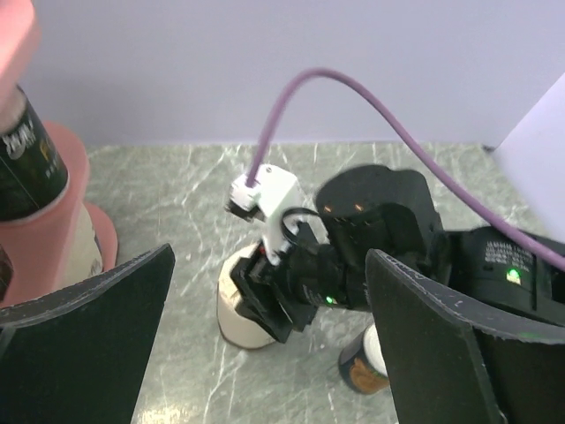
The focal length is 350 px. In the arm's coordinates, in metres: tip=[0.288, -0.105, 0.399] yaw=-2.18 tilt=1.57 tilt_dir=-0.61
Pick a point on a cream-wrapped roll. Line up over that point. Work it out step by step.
Cream-wrapped roll: at (240, 330)
Going straight down, the gripper lands at: (219, 413)
Error right in the image ≈ 0.014 m
Error up in the image ≈ 0.093 m
Image right, in the arm's axes = (cos(yaw), sin(yaw)) = (cos(-2.18), sin(-2.18)) = (-0.572, -0.820)
Image up, in the arm's axes = (-sin(yaw), cos(yaw)) = (0.820, -0.572)
Move = error right × image right + error up × image up = 0.014 × (-0.572, -0.820) + 0.093 × (0.820, -0.572) = (0.068, -0.065) m
Goal = tip + move = (0.288, -0.105) + (0.068, -0.065) = (0.356, -0.170) m
Length of the move = √(0.068² + (-0.065)²) = 0.094 m
Lined up before the move (within 0.02 m)? 0.094 ≥ 0.02, so no
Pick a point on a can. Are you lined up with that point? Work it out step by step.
Can: at (33, 174)
Going straight down, the gripper lands at: (219, 413)
Error right in the image ≈ -0.206 m
Error up in the image ≈ 0.150 m
Image right, in the arm's axes = (cos(yaw), sin(yaw)) = (cos(-2.18), sin(-2.18)) = (-0.572, -0.820)
Image up, in the arm's axes = (-sin(yaw), cos(yaw)) = (0.820, -0.572)
Move = error right × image right + error up × image up = -0.206 × (-0.572, -0.820) + 0.150 × (0.820, -0.572) = (0.241, 0.083) m
Goal = tip + move = (0.288, -0.105) + (0.241, 0.083) = (0.529, -0.022) m
Length of the move = √(0.241² + 0.083²) = 0.255 m
Lined up (within 0.02 m)? 0.255 ≥ 0.02, so no
